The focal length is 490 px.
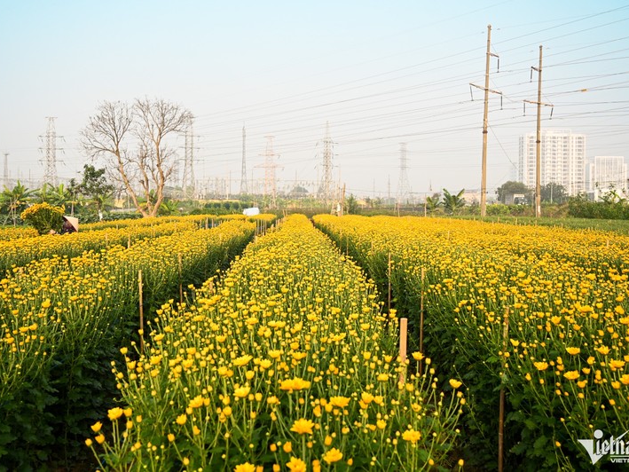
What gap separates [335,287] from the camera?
20.3 ft

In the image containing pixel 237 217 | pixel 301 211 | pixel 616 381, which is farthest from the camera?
pixel 301 211

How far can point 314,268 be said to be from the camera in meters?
7.53

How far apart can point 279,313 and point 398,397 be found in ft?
5.66

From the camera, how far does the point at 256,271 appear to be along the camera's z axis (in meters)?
6.93

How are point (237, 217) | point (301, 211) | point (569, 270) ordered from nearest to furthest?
point (569, 270) → point (237, 217) → point (301, 211)

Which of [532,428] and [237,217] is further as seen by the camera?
[237,217]

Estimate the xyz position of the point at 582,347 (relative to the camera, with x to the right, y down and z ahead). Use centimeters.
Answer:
(225, 94, 406)

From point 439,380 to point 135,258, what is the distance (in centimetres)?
578

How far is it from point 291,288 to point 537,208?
3002cm

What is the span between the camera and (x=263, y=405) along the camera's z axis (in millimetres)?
2999

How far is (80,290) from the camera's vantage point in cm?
614

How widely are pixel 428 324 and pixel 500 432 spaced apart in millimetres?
2785

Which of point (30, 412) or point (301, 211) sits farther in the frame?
point (301, 211)

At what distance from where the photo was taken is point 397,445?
8.77ft

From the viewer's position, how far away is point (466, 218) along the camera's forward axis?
30.2m

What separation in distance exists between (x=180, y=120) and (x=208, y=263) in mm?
38531

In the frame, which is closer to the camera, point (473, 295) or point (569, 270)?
point (473, 295)

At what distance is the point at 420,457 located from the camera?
250 centimetres

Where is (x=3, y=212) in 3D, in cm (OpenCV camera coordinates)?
(-2260, -171, 3624)

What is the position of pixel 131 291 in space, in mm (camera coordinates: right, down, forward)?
(-2700, 821, 7308)

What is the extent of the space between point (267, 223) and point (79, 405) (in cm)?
3198

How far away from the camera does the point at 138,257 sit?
9294 millimetres
